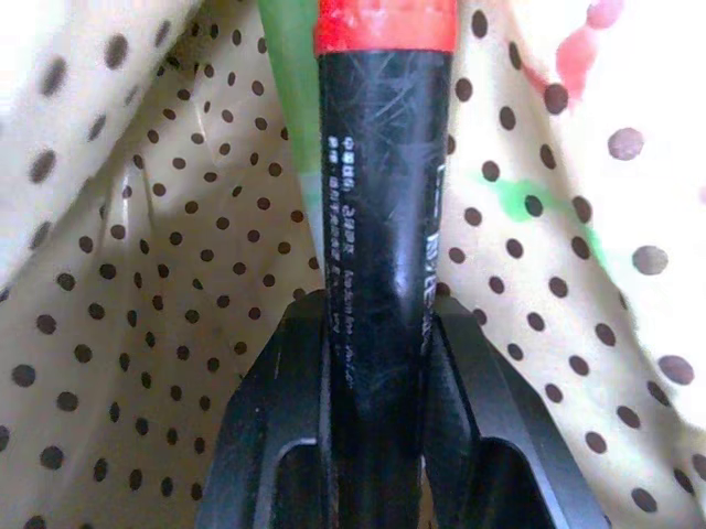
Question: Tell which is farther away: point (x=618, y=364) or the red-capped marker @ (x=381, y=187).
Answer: point (x=618, y=364)

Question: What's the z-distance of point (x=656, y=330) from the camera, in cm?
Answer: 7

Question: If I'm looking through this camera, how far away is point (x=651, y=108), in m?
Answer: 0.06

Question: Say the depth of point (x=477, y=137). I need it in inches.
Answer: 4

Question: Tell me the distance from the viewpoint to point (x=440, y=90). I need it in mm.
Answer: 64

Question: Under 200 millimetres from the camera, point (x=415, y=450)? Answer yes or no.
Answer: Yes.

